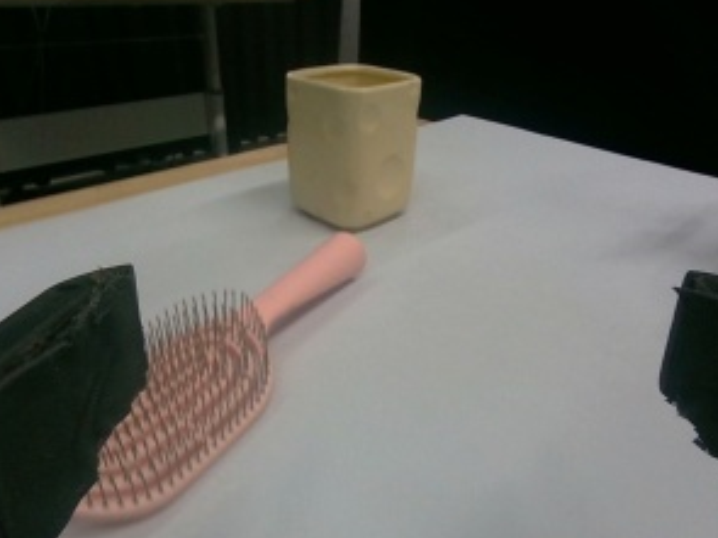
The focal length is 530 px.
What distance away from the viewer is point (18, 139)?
60.97 inches

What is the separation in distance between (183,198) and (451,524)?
35.9cm

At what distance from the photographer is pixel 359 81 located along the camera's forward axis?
1.431 feet

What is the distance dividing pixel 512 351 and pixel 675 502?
104 millimetres

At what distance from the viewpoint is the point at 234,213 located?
0.439 m

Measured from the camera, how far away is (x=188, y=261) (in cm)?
36.7

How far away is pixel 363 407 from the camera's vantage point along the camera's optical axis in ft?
0.830

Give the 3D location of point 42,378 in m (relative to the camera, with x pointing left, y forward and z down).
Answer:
(0.038, 0.063, 0.013)

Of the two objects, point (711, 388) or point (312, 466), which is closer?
point (711, 388)

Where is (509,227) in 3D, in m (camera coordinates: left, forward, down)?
(-0.123, 0.435, -0.034)

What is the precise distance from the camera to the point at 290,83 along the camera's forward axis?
15.28 inches

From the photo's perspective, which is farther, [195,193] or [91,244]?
[195,193]

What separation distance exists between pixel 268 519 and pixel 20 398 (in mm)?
162

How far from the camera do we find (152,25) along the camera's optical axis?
1.758m

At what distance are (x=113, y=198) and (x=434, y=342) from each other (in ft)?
1.199

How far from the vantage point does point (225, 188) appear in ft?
1.599

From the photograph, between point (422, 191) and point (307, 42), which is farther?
point (307, 42)

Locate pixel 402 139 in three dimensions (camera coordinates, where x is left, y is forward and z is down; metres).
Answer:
(-0.033, 0.401, -0.098)

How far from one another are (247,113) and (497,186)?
82.70 inches

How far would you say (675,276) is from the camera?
14.69 inches

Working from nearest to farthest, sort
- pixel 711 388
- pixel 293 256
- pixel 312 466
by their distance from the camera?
pixel 711 388 → pixel 312 466 → pixel 293 256

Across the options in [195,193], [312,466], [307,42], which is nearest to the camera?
[312,466]

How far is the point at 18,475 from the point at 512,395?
0.238 m
